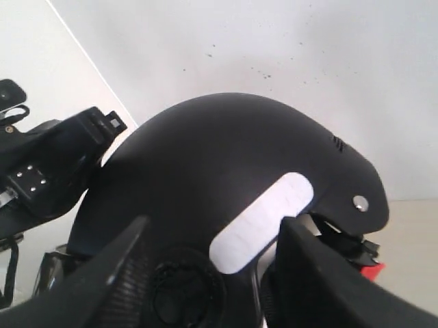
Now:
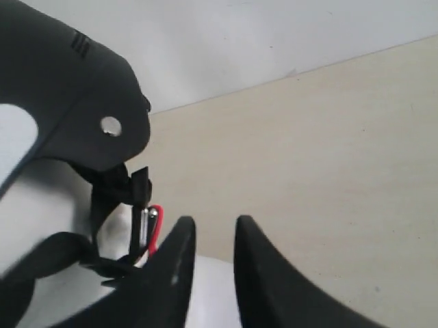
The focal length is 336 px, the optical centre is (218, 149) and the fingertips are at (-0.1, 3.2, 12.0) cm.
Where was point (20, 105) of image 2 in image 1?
[303, 175]
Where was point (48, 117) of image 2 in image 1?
[320, 186]
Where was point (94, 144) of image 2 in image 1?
[347, 213]
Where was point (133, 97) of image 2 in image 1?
[376, 186]
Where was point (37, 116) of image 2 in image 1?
[313, 184]
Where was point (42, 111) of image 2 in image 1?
[316, 181]
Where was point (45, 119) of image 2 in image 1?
[318, 187]
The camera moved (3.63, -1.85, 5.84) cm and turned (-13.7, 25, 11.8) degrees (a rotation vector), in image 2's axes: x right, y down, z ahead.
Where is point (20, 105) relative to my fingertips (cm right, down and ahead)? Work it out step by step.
Same point in image 1: (303, 175)
Lens distortion: small
Corrected for the turn = (303, 175) rotated by (13.7, -25, -11.8) degrees = (149, 91)
Disparity in x = 149 - 20 = 129 px
Pixels from centre = 149 - 218 = -69 px
Depth = (focal length × move right - pixels from centre × move ahead) / disparity = (336 × 3.63 - (-69) × 5.84) / 129 = (1219.68 - (-402.96)) / 129 = 1622.64 / 129 = 12.6 cm
Right of the camera = (x - centre x) × depth / focal length = (20 - 218) × 12.6 / 336 = -7.4 cm
Down from the camera = (y - centre y) × depth / focal length = (105 - 149) × 12.6 / 336 = -1.6 cm
Offset = (right, down, depth) - fingertips = (-7.4, -1.6, 12.6) - (-0.1, 3.2, 12.0) = (-7.3, -4.8, 0.6) cm
Between the fingers? no
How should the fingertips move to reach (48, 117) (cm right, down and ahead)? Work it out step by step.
Same point in image 1: (320, 186)
Lens distortion: small
Corrected for the turn = (320, 186) rotated by (13.7, -25, -11.8) degrees = (167, 99)
Disparity in x = 167 - 48 = 119 px
Pixels from centre = 167 - 218 = -51 px
Depth = (focal length × move right - pixels from centre × move ahead) / disparity = (336 × 3.63 - (-51) × 5.84) / 119 = (1219.68 - (-297.84)) / 119 = 1517.52 / 119 = 12.8 cm
Right of the camera = (x - centre x) × depth / focal length = (48 - 218) × 12.8 / 336 = -6.5 cm
Down from the camera = (y - centre y) × depth / focal length = (117 - 149) × 12.8 / 336 = -1.2 cm
Offset = (right, down, depth) - fingertips = (-6.5, -1.2, 12.8) - (-0.1, 3.2, 12.0) = (-6.4, -4.4, 0.8) cm
Between the fingers? no
